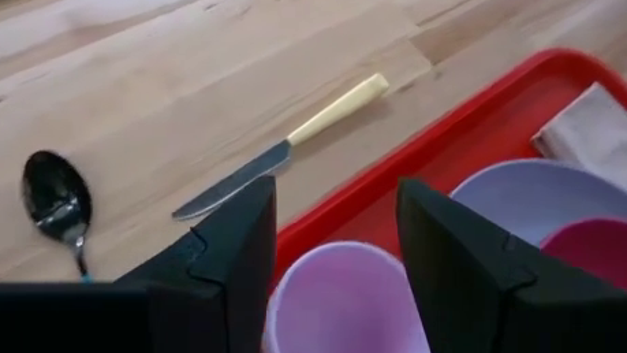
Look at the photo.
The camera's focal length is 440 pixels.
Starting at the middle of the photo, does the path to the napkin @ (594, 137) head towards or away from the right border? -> towards
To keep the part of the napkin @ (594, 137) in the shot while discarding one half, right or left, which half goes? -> left
